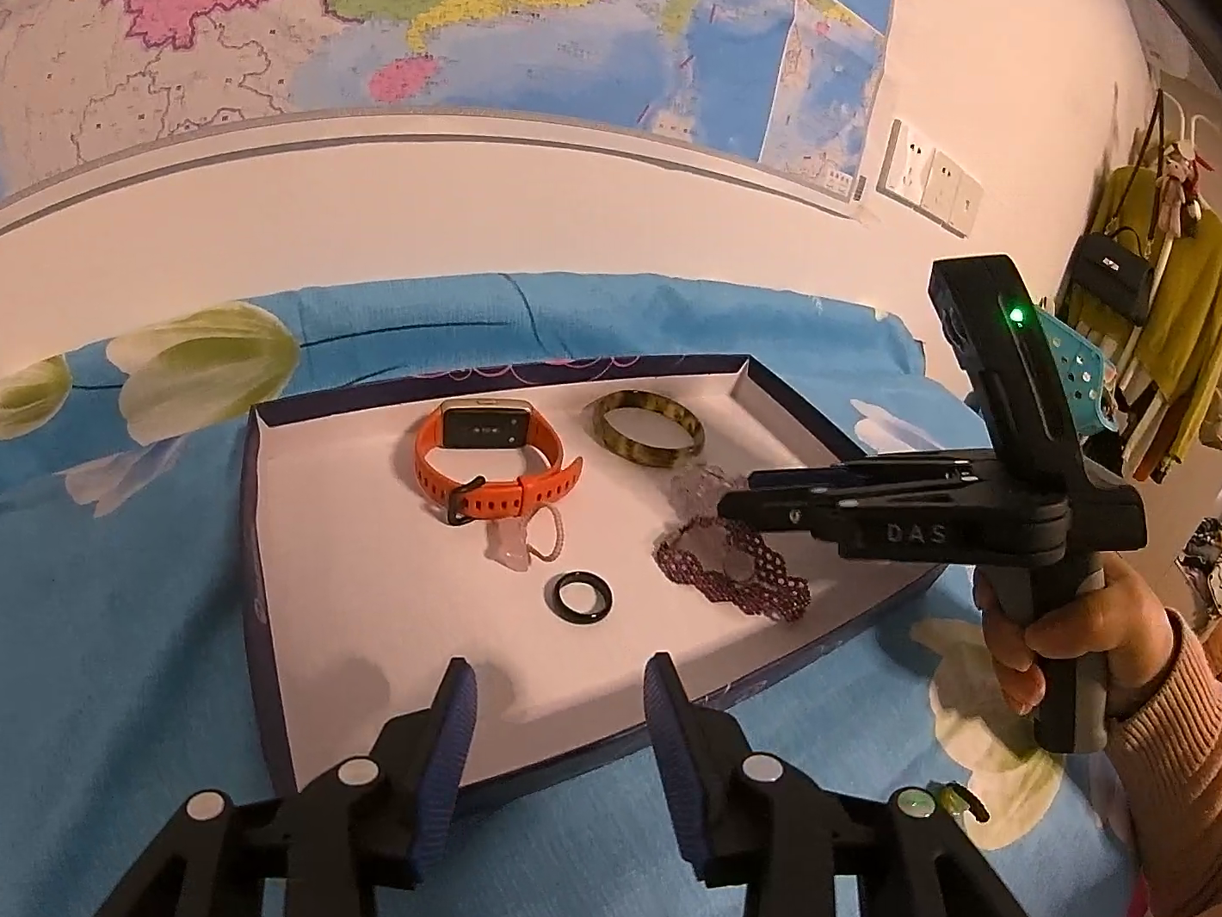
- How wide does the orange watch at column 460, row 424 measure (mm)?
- 66 millimetres
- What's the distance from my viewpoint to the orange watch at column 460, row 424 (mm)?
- 239 millimetres
